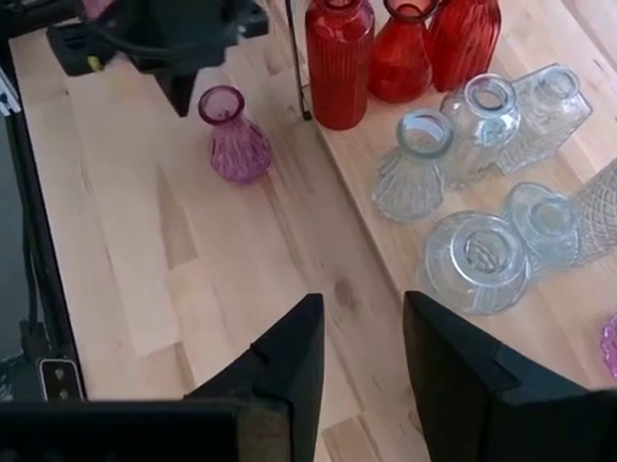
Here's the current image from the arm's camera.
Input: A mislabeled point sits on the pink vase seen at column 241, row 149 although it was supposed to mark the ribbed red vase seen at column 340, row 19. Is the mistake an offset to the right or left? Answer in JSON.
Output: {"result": "left"}
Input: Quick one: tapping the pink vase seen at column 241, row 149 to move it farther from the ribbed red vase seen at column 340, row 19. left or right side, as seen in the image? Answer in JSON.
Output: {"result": "right"}
